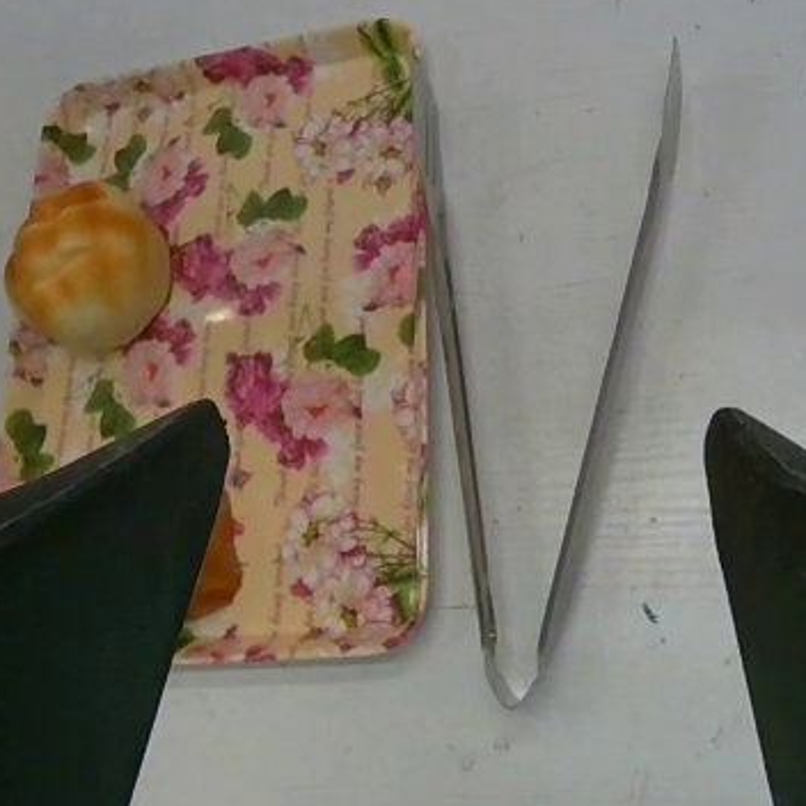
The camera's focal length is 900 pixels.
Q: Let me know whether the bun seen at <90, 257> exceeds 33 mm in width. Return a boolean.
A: true
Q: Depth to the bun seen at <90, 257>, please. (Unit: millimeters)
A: 397
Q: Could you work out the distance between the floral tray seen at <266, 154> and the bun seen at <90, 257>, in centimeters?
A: 9.9
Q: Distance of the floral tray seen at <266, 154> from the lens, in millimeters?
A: 447
